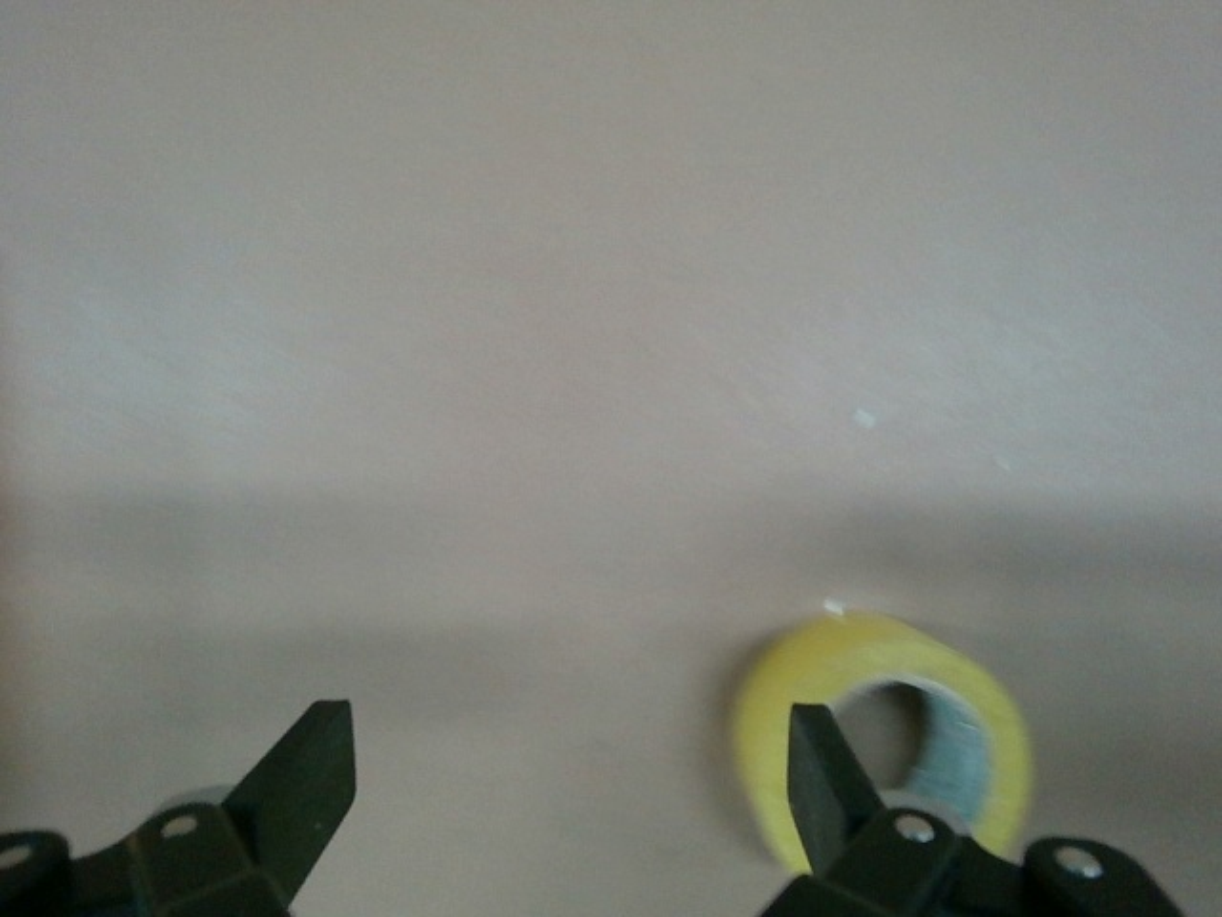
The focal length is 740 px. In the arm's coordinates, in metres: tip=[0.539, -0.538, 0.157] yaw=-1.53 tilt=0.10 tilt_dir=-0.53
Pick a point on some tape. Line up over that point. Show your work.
Tape: at (883, 734)
Where the gripper would land: (575, 606)
Gap right in the image ≈ 0.137 m
Gap up in the image ≈ -0.062 m
Image right, in the arm's axes = (cos(yaw), sin(yaw)) = (cos(-1.53), sin(-1.53)) = (0.041, -0.999)
Image up, in the arm's axes = (-sin(yaw), cos(yaw)) = (0.999, 0.041)
Move = gap right × image right + gap up × image up = 0.137 × (0.041, -0.999) + (-0.062) × (0.999, 0.041) = (-0.056, -0.139) m
Goal = tip + move = (0.539, -0.538) + (-0.056, -0.139) = (0.483, -0.677) m
Distance to move = √((-0.056)² + (-0.139)²) = 0.150 m
Lined up before the move (within 0.02 m)? 0.150 ≥ 0.02, so no
